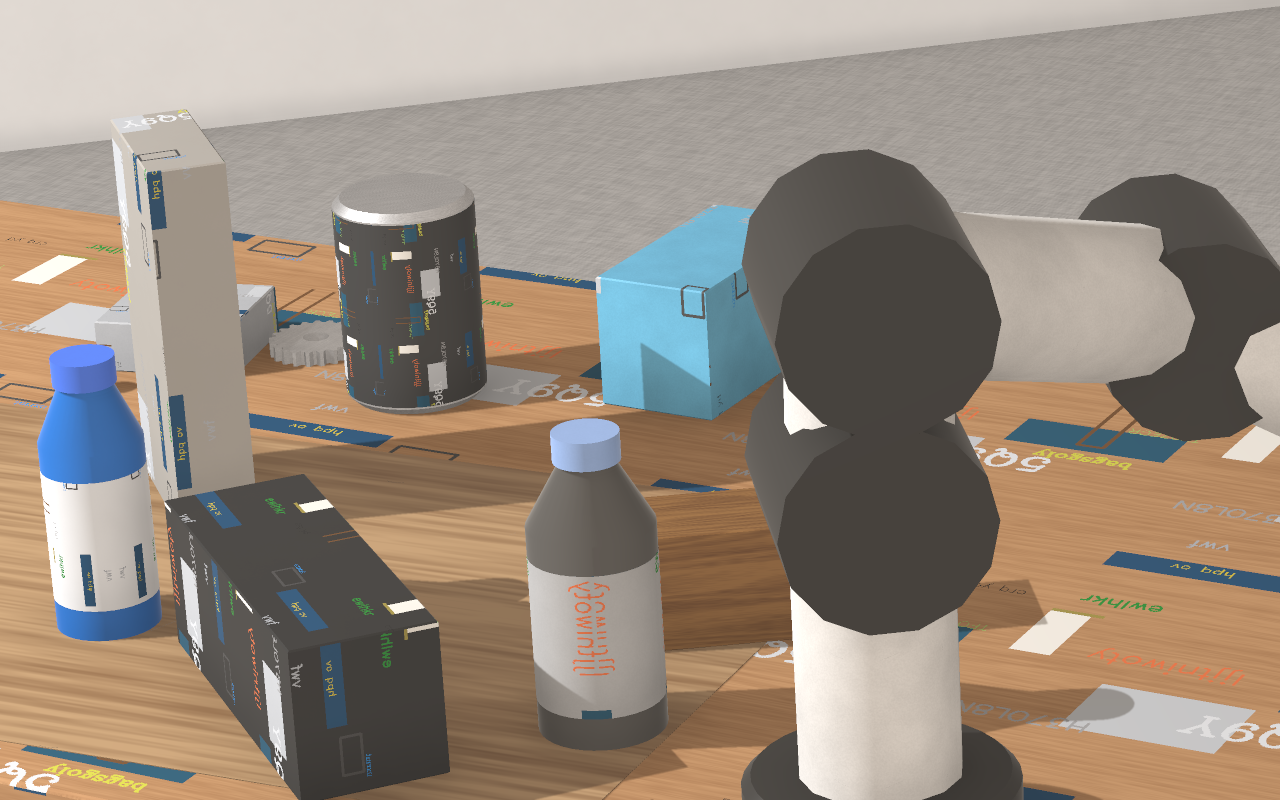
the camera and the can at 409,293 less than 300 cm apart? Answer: yes
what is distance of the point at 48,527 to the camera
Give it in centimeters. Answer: About 215 cm from the camera.
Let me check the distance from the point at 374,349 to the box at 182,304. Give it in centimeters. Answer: roughly 19 cm
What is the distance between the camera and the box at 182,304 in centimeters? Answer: That's 223 cm.
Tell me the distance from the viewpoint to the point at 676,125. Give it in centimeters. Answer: Looks like 547 cm.
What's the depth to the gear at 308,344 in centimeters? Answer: The gear at 308,344 sits about 250 cm away.
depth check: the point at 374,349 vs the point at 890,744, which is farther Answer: I think the point at 374,349.
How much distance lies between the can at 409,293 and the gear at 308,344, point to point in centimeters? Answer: Roughly 13 cm in a straight line.
